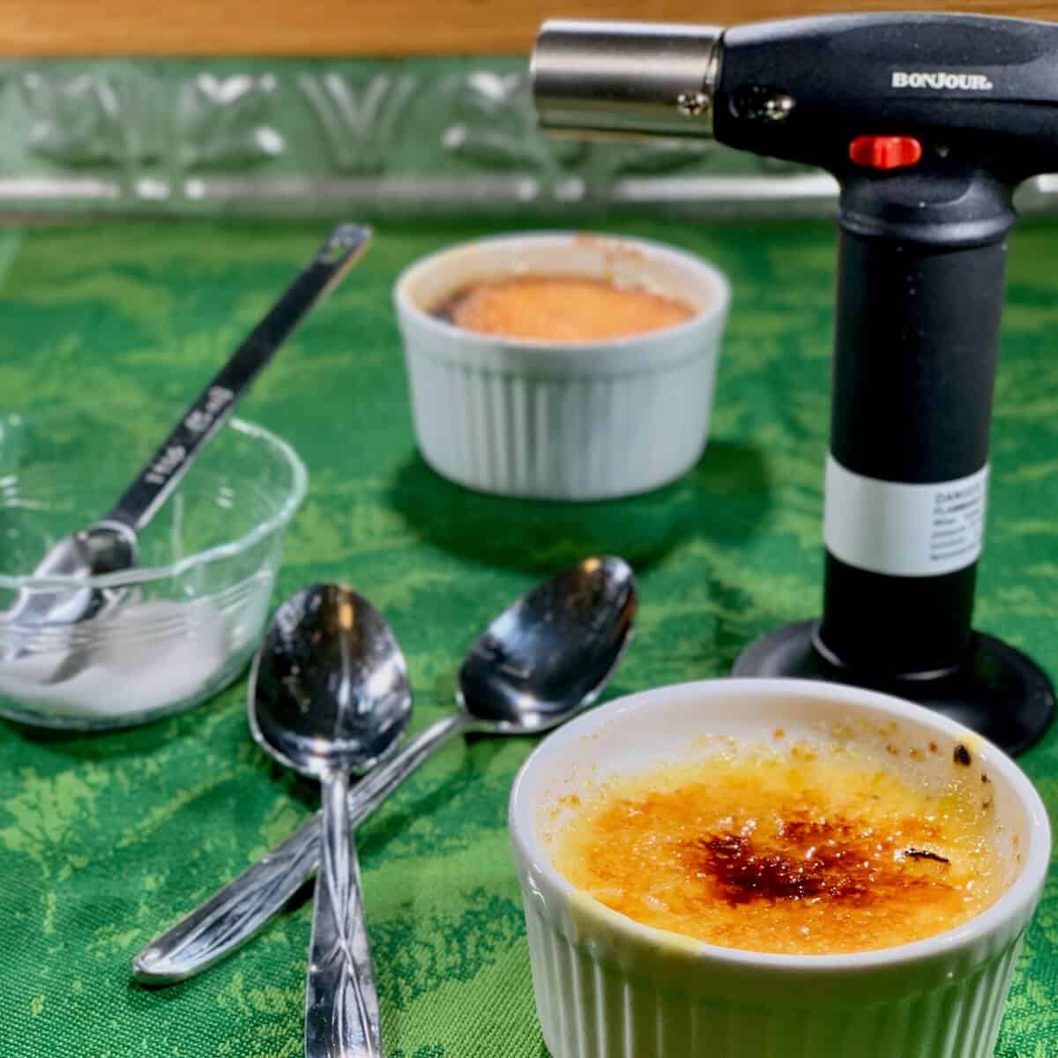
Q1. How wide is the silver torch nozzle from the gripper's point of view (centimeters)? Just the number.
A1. 2.3

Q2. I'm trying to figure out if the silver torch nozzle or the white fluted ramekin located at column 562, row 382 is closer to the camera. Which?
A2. silver torch nozzle

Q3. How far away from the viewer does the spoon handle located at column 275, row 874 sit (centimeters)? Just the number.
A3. 48.2

